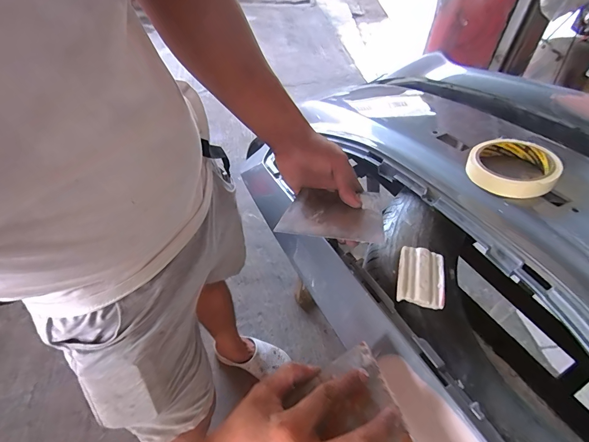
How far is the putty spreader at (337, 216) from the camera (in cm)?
41.0
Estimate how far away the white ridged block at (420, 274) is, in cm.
37.9
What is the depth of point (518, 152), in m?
0.396
